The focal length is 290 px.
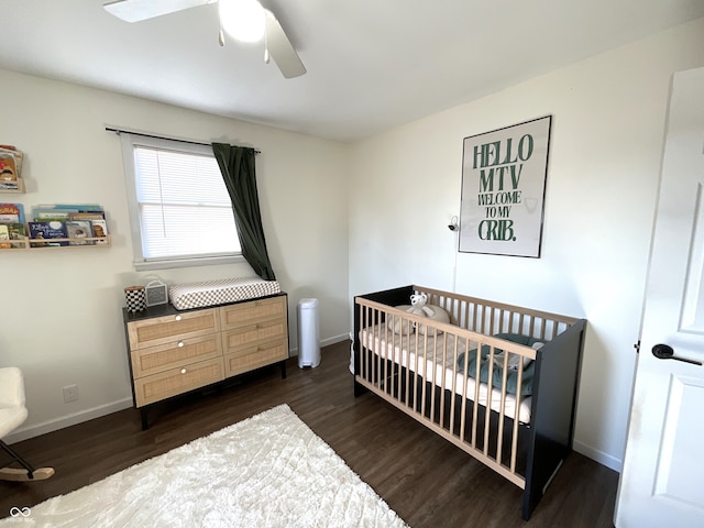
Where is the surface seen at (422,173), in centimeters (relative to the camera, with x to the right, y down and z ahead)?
(67, -86, 275)

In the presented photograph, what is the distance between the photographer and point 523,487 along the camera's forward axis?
148 centimetres

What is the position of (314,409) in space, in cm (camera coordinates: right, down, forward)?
(-31, 117, 233)

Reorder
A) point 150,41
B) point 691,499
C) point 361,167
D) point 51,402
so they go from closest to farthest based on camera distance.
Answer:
1. point 691,499
2. point 150,41
3. point 51,402
4. point 361,167

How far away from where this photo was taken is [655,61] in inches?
59.6

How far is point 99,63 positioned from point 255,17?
1357 millimetres

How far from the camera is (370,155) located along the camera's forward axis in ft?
10.8

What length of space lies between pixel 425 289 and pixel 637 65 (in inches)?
78.2

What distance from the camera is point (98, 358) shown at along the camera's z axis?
2.25 m

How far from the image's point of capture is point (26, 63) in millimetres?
1741

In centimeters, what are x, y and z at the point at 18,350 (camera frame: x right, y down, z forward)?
(-227, 59, 197)

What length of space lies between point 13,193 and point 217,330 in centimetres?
155

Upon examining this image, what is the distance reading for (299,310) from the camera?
2.99 meters

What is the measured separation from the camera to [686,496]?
120cm

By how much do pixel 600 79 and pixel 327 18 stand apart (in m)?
1.59

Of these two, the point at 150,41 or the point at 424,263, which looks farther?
the point at 424,263

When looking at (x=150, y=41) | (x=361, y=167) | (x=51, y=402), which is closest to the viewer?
(x=150, y=41)

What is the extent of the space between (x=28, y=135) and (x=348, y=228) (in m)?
2.77

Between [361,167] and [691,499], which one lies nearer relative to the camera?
[691,499]

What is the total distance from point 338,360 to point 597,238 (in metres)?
2.51

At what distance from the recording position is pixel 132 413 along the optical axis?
2316mm

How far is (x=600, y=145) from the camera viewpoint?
5.62 ft

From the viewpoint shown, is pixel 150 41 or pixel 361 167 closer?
pixel 150 41
